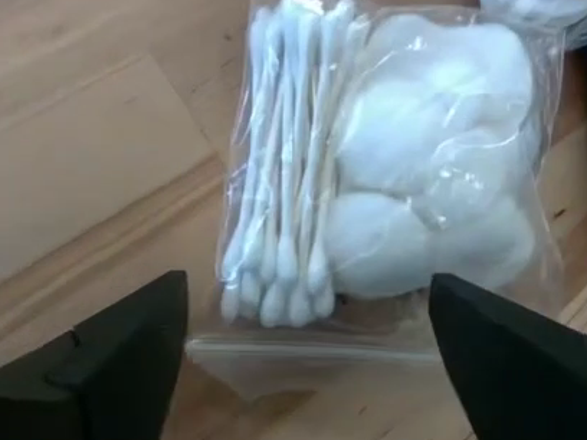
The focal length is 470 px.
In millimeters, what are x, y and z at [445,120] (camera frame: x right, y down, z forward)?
(35, -23, 110)

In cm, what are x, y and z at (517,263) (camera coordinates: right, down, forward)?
(5.4, 1.1, 11.7)

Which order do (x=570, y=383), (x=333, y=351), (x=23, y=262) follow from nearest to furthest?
(x=570, y=383) → (x=23, y=262) → (x=333, y=351)

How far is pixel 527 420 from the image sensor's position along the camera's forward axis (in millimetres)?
74

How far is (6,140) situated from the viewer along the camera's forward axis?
10.2 centimetres

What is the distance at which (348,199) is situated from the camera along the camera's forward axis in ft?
0.346

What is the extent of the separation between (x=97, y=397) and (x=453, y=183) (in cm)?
8.4

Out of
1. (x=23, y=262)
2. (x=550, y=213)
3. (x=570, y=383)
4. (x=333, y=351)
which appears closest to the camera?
(x=570, y=383)

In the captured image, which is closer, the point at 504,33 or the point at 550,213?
the point at 504,33

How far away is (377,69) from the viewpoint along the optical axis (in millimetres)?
111

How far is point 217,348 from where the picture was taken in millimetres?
115

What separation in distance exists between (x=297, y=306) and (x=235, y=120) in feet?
0.174

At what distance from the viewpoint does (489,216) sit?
0.108 metres

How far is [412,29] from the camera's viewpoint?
0.373 ft

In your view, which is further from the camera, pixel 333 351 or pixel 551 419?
pixel 333 351

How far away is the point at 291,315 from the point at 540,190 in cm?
10.7

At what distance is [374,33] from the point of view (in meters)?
0.112

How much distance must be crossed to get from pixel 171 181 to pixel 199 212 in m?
0.010

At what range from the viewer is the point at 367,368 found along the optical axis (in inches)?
5.05

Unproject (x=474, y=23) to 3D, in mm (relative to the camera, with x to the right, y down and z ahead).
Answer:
(49, -53, 128)

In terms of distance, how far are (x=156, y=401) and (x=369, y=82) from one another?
0.082 metres

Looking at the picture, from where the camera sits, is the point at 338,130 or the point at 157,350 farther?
the point at 338,130
